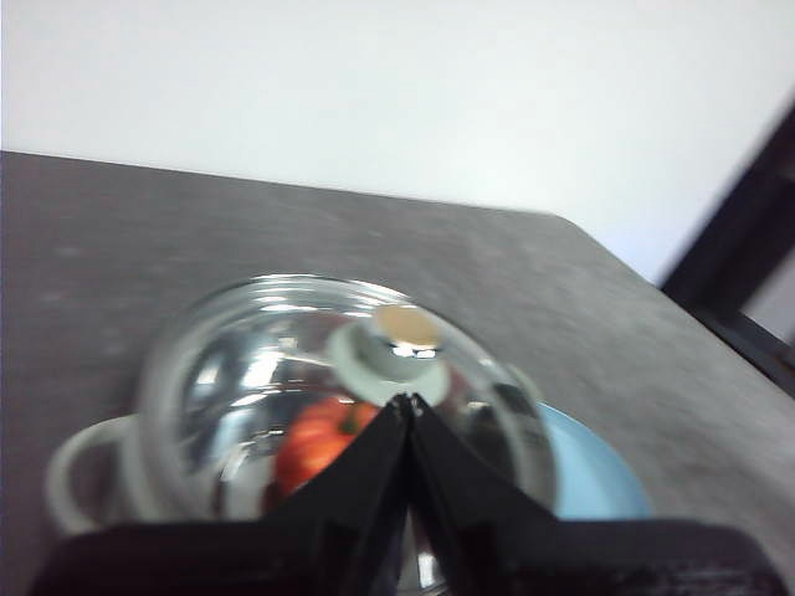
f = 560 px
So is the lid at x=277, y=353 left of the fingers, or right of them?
I'd say left.

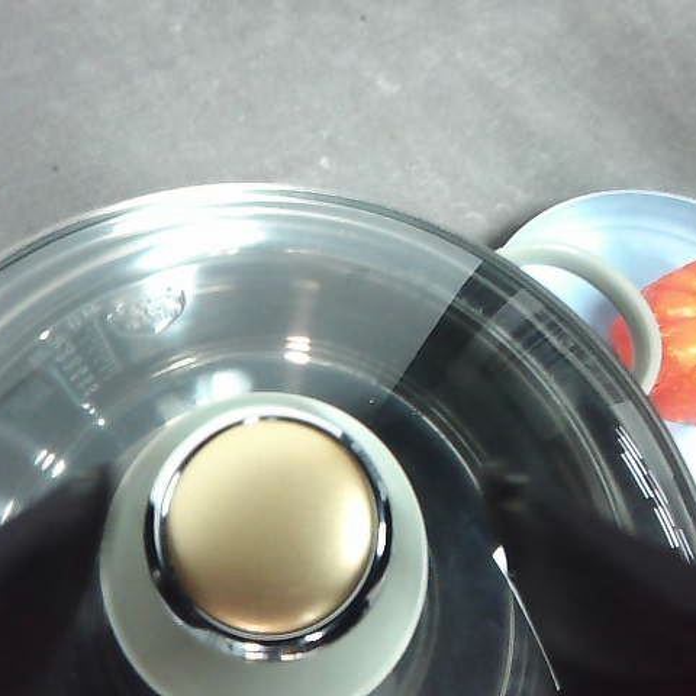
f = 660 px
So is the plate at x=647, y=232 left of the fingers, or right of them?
I'd say right.

